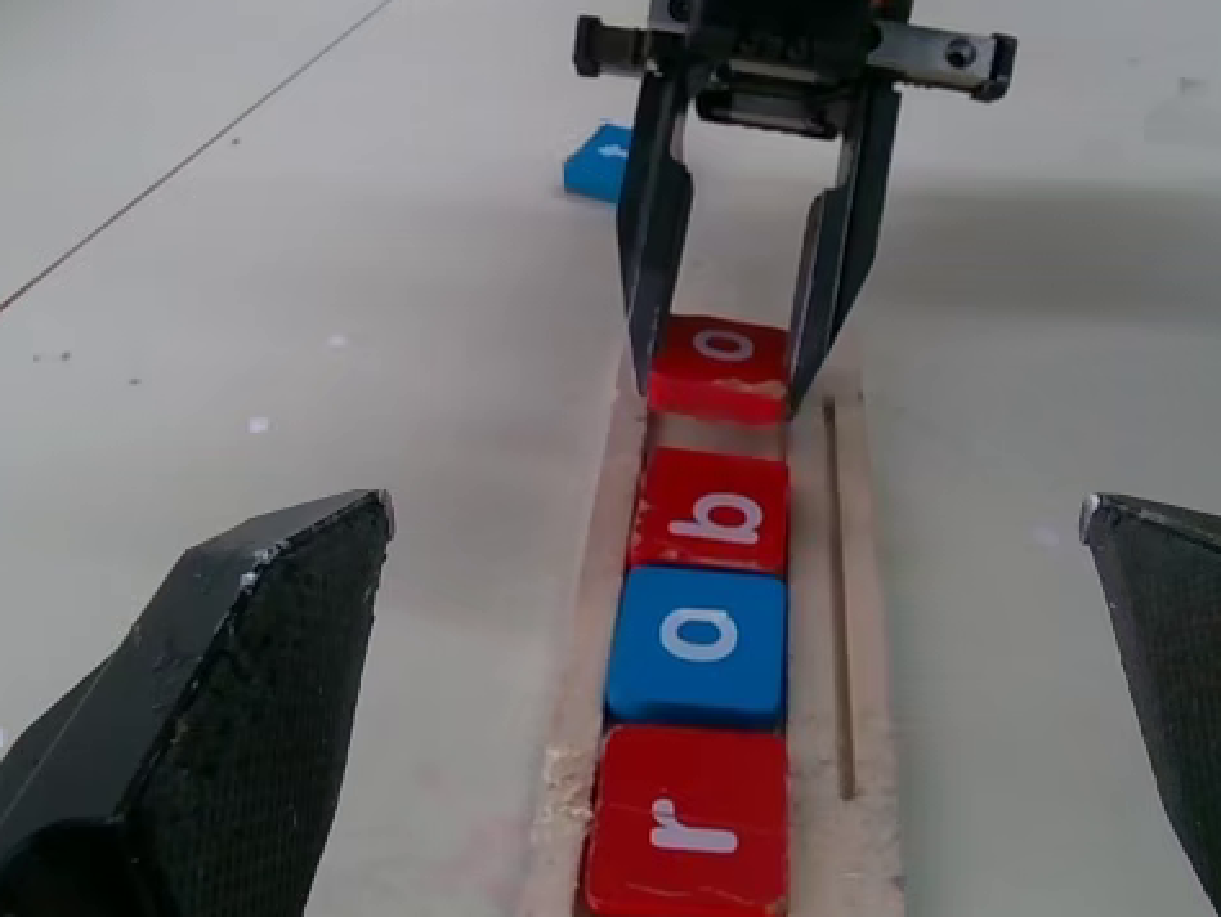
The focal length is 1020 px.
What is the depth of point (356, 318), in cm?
26.8
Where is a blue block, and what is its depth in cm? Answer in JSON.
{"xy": [701, 632], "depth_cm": 18.6}
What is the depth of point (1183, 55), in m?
0.414
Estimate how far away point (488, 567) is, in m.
0.204
